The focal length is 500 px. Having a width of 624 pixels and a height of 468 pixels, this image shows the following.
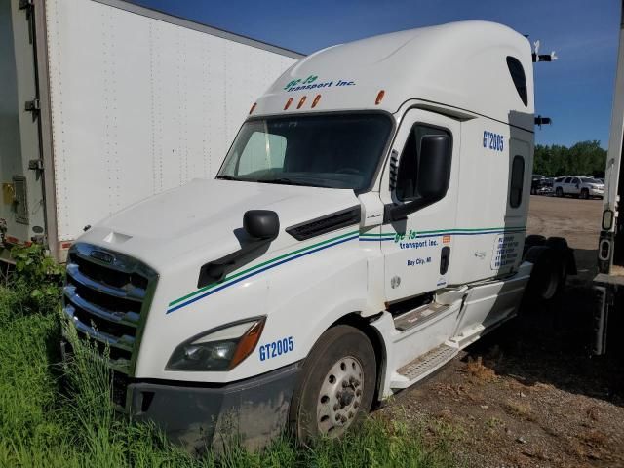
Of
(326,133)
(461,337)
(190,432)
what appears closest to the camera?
(190,432)

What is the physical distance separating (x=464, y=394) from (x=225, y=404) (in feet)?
8.71

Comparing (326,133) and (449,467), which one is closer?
(449,467)

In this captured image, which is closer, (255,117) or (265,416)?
(265,416)

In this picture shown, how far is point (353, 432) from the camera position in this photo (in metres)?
3.47

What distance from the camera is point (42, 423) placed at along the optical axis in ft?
11.1

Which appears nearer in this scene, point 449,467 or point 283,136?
point 449,467

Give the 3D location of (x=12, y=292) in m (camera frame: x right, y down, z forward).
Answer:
(-3.57, 0.70, 6.00)

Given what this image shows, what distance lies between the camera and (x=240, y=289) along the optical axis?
2990mm

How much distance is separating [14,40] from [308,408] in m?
5.40

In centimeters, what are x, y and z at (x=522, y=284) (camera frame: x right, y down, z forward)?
(266, 64, 639)

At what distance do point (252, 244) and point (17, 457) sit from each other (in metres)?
1.88

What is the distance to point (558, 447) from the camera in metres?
3.81

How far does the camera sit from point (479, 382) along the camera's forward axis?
4895 mm

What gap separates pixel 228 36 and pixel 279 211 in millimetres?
4891

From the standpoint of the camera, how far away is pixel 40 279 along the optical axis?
5.70m

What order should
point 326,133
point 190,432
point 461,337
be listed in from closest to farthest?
1. point 190,432
2. point 326,133
3. point 461,337

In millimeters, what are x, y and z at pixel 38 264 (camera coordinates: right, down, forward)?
(-3046, 342, 5621)

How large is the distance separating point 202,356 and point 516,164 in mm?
4508

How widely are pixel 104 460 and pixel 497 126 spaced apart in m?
4.66

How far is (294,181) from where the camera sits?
406 centimetres

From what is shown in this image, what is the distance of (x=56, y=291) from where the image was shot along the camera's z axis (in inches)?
217

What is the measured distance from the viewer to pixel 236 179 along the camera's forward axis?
14.7 ft
